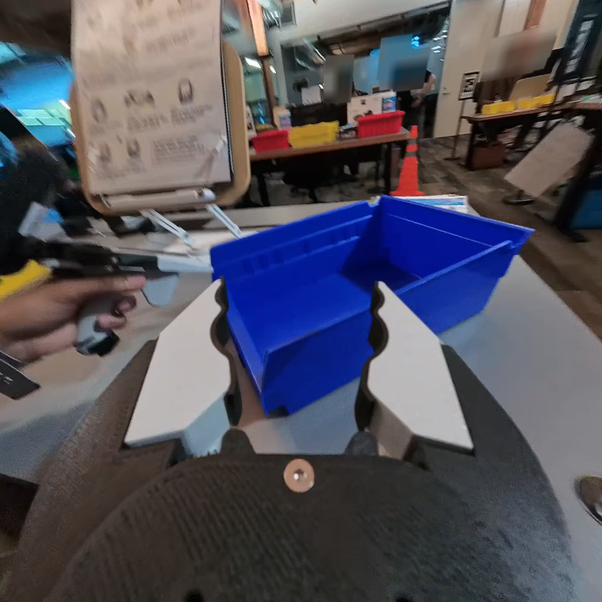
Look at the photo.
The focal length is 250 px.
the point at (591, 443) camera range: 18.5 cm
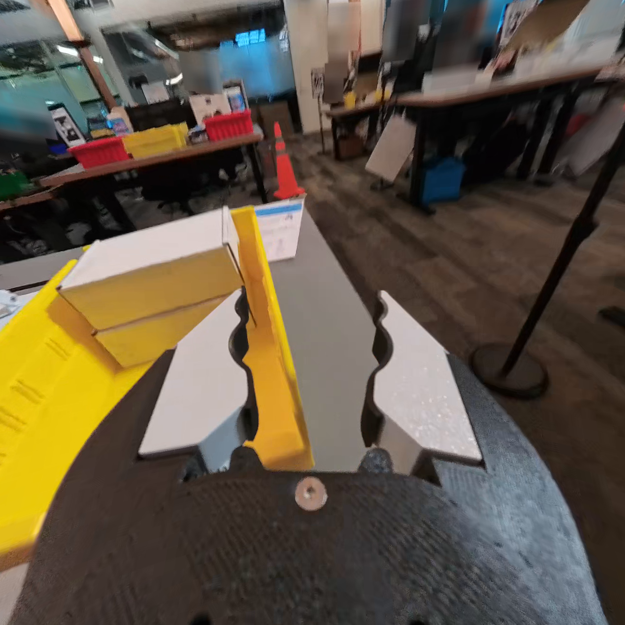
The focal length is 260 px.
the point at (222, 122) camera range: 144.9 cm
